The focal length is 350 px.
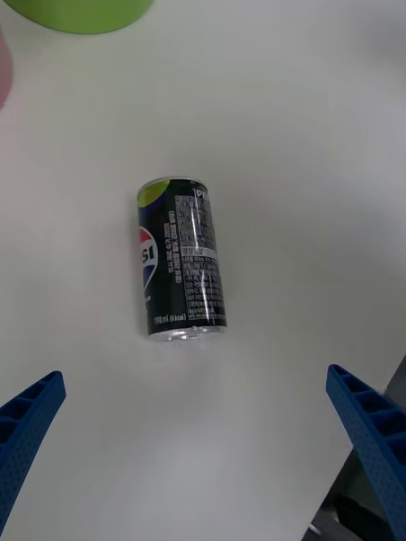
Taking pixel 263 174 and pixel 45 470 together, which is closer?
pixel 45 470

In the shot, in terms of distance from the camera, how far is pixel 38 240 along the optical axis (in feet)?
0.85

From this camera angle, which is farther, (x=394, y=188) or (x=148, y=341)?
(x=394, y=188)

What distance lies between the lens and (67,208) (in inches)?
10.60

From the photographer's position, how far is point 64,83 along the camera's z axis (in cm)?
30.0

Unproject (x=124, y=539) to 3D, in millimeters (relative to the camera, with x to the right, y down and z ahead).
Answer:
(-50, 171, 218)

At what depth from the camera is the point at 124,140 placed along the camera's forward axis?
0.966 ft

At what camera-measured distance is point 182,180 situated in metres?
0.24

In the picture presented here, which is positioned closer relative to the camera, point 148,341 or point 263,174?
point 148,341

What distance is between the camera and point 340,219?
0.31 m

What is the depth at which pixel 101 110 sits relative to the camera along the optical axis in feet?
0.98

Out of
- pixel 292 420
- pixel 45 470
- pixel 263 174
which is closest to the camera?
pixel 45 470

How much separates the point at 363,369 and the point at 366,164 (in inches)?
7.48

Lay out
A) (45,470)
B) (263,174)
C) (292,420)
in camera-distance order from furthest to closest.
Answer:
(263,174) > (292,420) > (45,470)

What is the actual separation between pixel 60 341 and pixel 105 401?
0.168 ft

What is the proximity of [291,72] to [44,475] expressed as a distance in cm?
39.7

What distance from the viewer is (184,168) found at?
0.973ft

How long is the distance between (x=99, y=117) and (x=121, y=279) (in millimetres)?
143

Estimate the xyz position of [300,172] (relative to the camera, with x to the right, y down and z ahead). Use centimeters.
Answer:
(8.7, -8.7, 31.7)

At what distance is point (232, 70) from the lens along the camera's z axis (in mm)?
336

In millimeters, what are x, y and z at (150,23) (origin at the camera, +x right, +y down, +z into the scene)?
(-49, -232, 334)

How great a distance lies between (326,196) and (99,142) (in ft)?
0.66

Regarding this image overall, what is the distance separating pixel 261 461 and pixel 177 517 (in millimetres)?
68
